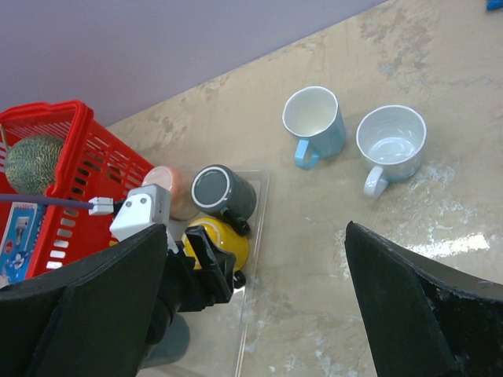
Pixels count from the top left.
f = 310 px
Going by the photo, to move the yellow mug near (x=222, y=235) to where the blue-grey mug near (x=311, y=113) is, would you go right or left?
(1) left (2) right
2
Compared with the yellow mug near (x=222, y=235), which side is the handle near (x=376, y=184) on in the image, left or right?
(1) right (2) left
1
To drag the yellow mug near (x=222, y=235) across to the blue-grey mug near (x=311, y=113), does it go up or down in the image?
(1) down (2) up
2
Can you tell me whether moving the gripper 20 centimetres forward would leave its fingertips short of the blue-grey mug near (x=311, y=113)?
(1) No (2) Yes
2
quick one: in the image, would the blue-grey mug near (x=311, y=113) go down or up to get to the handle near (x=376, y=184)?
(1) down (2) up
1
